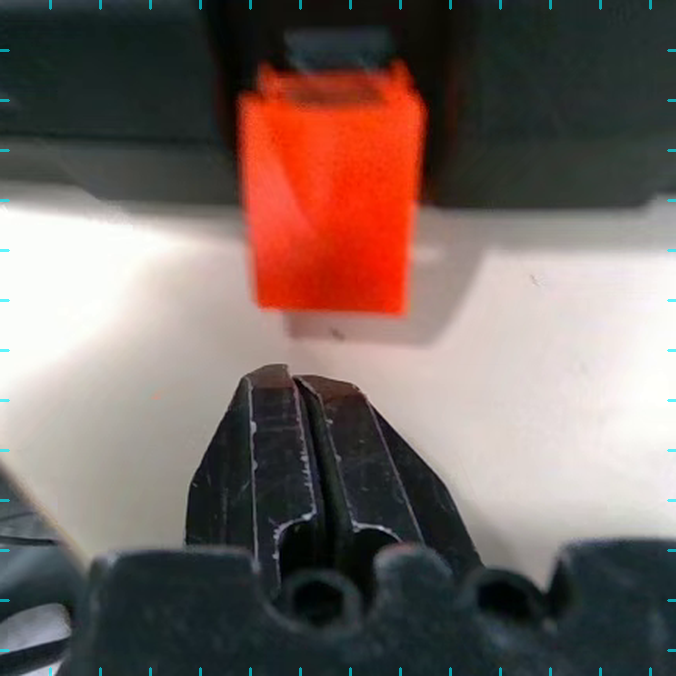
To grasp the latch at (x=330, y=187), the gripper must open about 2.5 cm.
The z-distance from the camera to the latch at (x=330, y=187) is 8.5 cm.
